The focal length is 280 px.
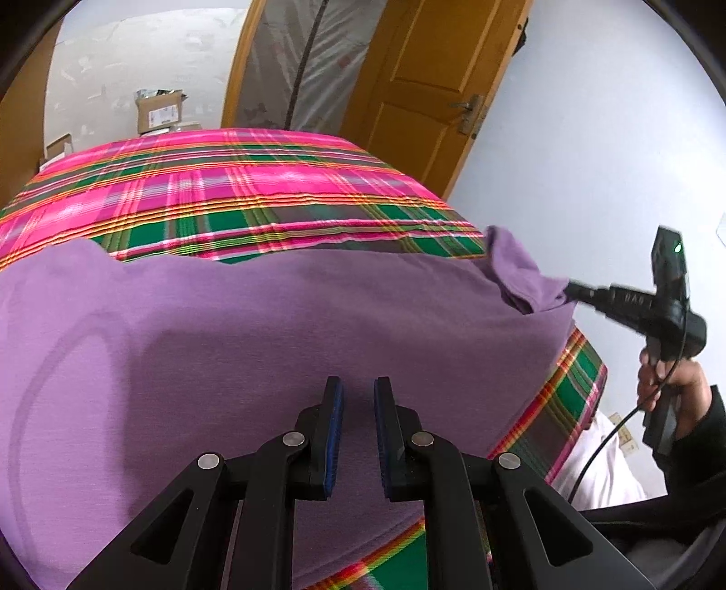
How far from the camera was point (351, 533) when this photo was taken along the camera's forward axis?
0.287 feet

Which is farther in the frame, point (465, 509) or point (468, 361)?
point (468, 361)

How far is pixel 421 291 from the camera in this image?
0.20m

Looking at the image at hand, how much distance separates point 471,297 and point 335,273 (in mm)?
112

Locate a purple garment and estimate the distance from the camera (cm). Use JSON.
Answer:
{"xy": [272, 340], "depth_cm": 13.8}

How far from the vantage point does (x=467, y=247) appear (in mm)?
331

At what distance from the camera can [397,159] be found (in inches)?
48.12

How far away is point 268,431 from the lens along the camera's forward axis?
108 millimetres

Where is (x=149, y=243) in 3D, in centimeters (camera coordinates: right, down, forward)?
(-17.2, -5.6, 17.4)

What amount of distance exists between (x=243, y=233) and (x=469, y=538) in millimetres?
241

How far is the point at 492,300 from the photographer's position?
22.3cm

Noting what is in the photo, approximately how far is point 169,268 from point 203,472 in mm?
136

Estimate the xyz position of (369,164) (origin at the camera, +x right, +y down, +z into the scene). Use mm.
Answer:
(16, -277, 476)

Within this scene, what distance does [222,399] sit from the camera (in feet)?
0.36

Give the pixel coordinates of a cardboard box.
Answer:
(159, 111)

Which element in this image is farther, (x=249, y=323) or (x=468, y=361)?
(x=468, y=361)

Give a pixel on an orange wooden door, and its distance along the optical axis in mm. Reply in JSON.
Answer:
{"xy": [422, 91], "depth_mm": 974}

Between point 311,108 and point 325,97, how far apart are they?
0.11 m

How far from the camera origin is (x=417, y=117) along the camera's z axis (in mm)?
1046
